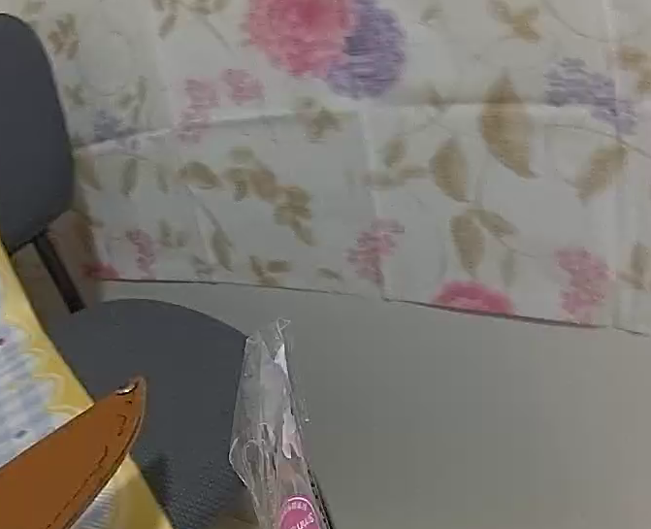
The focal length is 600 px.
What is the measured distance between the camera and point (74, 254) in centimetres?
78.7

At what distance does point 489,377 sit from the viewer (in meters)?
0.55

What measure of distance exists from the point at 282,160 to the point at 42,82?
264 millimetres

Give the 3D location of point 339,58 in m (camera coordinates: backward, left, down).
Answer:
(-0.502, -0.014, -0.181)

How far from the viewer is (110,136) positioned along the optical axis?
2.189 feet

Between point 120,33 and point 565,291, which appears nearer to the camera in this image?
point 565,291

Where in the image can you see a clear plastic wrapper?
(280,426)

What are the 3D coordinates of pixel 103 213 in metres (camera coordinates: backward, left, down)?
(-0.725, 0.277, -0.075)

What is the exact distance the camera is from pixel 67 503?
0.15m

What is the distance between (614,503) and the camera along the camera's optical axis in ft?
1.71

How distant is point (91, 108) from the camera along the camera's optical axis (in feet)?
2.17

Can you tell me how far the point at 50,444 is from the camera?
0.17 m

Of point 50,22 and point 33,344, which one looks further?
point 50,22

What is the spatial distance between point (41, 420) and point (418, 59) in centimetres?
39.4

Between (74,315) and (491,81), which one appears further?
(74,315)

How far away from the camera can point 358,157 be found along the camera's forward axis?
0.53 metres

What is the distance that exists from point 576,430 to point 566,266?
0.16m

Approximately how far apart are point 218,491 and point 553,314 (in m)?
0.34

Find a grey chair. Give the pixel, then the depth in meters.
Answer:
(33, 154), 0.549 meters
